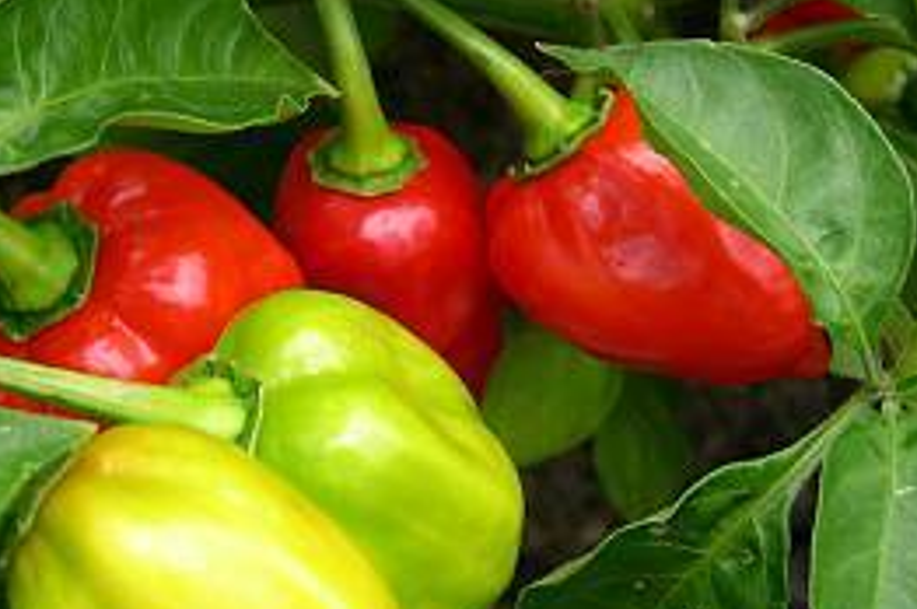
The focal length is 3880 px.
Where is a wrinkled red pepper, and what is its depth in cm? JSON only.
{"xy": [645, 267], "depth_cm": 41.5}
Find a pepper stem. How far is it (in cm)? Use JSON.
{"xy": [26, 376], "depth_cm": 35.6}
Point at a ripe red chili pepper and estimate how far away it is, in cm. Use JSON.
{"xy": [141, 271], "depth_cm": 41.2}
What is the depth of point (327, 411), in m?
0.38
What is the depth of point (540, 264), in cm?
42.3
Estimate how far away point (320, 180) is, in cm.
43.9
